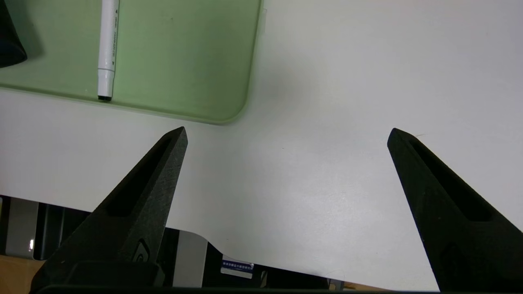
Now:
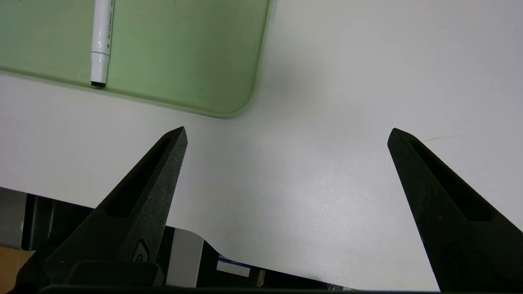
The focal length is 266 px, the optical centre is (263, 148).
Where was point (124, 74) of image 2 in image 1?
[128, 87]
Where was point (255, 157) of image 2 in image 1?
[251, 159]
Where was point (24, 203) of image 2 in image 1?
[36, 214]
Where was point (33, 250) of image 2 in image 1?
[44, 260]
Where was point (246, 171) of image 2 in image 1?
[244, 173]
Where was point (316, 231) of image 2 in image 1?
[312, 228]
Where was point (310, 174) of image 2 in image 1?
[304, 174]
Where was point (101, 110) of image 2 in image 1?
[107, 121]
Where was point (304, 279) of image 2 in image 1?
[303, 275]
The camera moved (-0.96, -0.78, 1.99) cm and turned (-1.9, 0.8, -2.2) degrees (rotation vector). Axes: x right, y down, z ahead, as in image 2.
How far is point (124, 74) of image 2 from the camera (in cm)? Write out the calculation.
Match in image 1: (128, 87)
Lens distortion: small
Without the rotation = (128, 87) rotated by (1.9, -0.8, 2.2) degrees = (125, 72)
Parallax in y = 72 - 74 = -2 px, too small to triangulate
Depth by eye ≈ 30.4 cm
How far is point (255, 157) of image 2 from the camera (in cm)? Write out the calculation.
Match in image 1: (251, 159)
Lens distortion: small
Without the rotation = (251, 159) rotated by (1.9, -0.8, 2.2) degrees = (247, 150)
Parallax in x = 247 - 255 = -8 px, too small to triangulate
Depth by eye ≈ 30.4 cm
